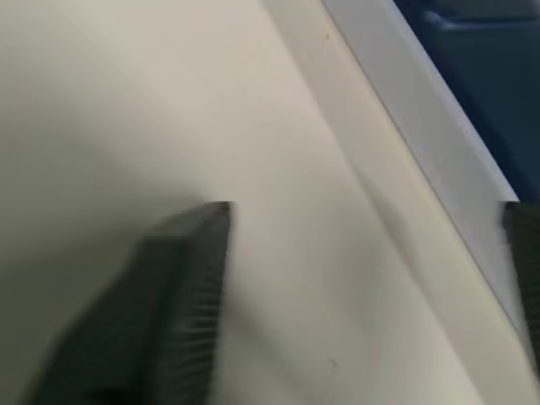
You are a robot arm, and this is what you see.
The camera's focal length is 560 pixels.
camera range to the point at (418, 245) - 14.1 centimetres
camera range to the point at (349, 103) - 15.7 centimetres
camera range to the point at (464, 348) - 13.1 centimetres
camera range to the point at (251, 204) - 12.4 centimetres
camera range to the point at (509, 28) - 17.9 centimetres
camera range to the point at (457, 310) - 13.6 centimetres
